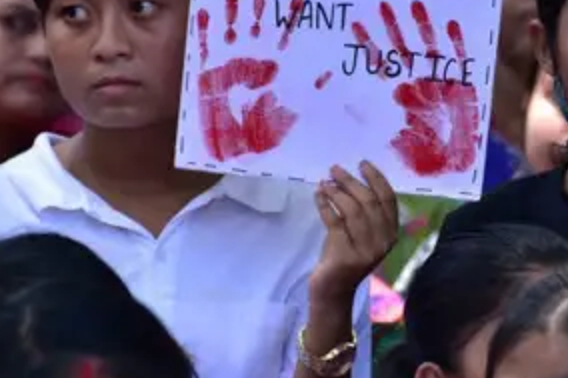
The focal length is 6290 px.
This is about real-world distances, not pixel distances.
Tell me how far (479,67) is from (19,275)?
1.41m

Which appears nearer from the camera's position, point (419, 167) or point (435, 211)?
point (419, 167)

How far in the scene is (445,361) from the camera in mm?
8897

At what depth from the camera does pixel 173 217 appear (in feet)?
32.3

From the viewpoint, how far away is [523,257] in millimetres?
8826

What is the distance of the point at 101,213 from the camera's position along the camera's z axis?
32.1ft

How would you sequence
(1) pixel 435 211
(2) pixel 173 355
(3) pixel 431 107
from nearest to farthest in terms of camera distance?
(2) pixel 173 355 → (3) pixel 431 107 → (1) pixel 435 211

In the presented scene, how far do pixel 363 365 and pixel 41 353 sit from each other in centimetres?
195

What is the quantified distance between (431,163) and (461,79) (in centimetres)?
16

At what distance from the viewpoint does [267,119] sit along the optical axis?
375 inches

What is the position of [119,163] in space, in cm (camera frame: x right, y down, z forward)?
(-26, -4, 993)

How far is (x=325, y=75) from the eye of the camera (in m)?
9.53

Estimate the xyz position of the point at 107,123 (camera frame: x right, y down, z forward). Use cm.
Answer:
(-27, -10, 974)

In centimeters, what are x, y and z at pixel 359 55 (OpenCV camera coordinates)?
(11, -20, 955)

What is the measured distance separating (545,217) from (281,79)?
46 centimetres

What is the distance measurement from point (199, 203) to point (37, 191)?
10.2 inches

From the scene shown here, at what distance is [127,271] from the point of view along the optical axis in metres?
9.70

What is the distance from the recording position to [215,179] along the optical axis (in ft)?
32.9

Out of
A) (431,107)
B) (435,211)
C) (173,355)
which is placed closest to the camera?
(173,355)

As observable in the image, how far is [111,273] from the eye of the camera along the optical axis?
8.43 metres

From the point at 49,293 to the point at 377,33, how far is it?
147 centimetres

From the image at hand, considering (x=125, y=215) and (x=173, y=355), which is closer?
(x=173, y=355)
